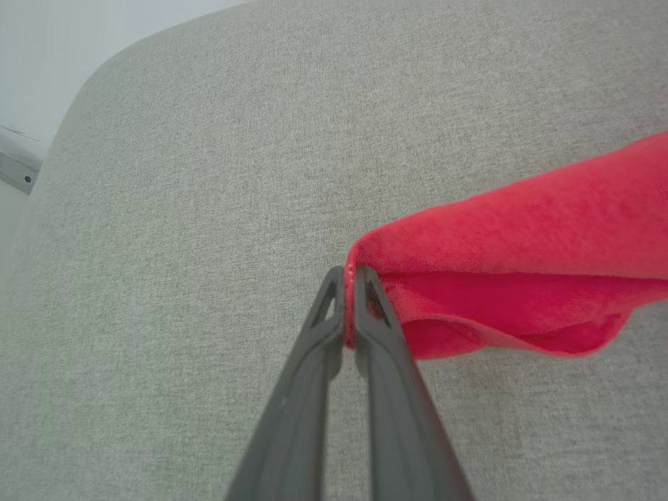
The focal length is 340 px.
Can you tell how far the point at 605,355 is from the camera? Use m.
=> It's roughly 0.114 m from the lens.
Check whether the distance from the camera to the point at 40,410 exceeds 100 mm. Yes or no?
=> Yes.
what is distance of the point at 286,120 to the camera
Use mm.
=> Maybe 195 mm.
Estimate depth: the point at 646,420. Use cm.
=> Somewhere near 10.6 cm.
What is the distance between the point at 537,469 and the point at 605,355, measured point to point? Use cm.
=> Approximately 4.5 cm.
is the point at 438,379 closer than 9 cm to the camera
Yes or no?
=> No.
